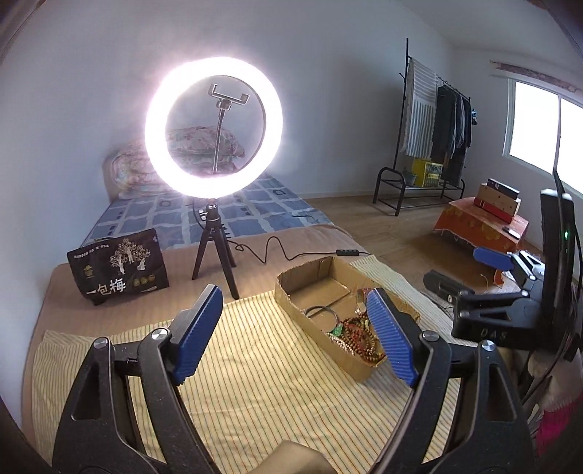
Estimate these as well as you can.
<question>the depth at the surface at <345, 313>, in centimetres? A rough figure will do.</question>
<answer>The depth is 43 cm.</answer>
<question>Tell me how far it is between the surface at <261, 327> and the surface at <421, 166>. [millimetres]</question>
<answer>Looks like 2190 mm.</answer>
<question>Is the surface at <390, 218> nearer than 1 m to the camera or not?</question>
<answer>No.</answer>
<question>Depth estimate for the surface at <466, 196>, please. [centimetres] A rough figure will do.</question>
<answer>Depth: 238 cm.</answer>
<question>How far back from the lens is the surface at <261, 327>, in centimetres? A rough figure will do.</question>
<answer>Roughly 39 cm.</answer>
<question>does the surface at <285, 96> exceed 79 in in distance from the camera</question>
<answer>No.</answer>
